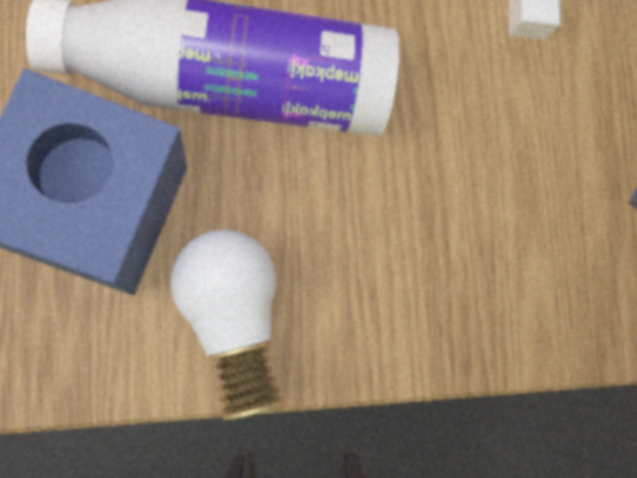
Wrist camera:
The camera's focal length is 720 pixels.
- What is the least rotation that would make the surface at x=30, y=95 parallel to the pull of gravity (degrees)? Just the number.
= 90
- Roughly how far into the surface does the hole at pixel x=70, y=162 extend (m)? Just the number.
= 0.020
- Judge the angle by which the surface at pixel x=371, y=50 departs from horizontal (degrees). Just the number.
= 9
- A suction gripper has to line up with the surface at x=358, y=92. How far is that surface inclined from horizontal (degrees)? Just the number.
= 35
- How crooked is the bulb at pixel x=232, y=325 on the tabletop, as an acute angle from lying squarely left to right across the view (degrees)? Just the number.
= 76
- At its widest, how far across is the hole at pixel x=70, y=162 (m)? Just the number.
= 0.029
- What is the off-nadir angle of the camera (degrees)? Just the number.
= 12
